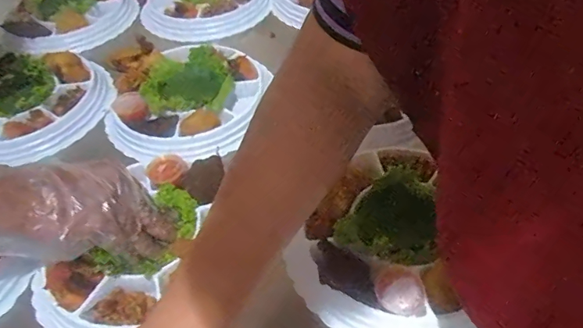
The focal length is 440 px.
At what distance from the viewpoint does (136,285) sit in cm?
40.2

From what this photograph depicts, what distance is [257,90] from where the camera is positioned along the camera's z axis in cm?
58.2

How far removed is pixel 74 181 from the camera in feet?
1.22

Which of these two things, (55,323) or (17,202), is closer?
(17,202)

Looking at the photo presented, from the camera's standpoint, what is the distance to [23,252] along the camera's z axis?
356 mm

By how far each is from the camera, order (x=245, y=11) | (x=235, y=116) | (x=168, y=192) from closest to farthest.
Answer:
(x=168, y=192) → (x=235, y=116) → (x=245, y=11)

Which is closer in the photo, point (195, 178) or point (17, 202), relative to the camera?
point (17, 202)

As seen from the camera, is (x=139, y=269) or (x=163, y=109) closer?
(x=139, y=269)

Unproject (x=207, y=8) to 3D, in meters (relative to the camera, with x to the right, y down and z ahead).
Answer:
(-0.138, -0.256, 0.723)

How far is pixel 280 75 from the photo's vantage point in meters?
0.33

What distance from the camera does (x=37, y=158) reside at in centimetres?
55.3

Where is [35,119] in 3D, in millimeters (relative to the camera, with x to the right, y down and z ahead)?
(-325, -57, 561)

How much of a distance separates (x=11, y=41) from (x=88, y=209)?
462mm

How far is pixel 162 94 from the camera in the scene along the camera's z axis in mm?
559

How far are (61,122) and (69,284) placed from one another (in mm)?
255

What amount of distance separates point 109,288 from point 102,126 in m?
0.28

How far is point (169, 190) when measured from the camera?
0.45m

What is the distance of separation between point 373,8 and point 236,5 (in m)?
0.52

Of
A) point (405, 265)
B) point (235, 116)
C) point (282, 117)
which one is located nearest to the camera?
point (282, 117)

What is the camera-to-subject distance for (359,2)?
0.26 m

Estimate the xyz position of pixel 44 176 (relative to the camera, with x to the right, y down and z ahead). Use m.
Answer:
(-0.204, 0.010, 0.365)

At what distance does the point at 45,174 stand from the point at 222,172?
169 mm

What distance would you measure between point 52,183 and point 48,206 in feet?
0.07
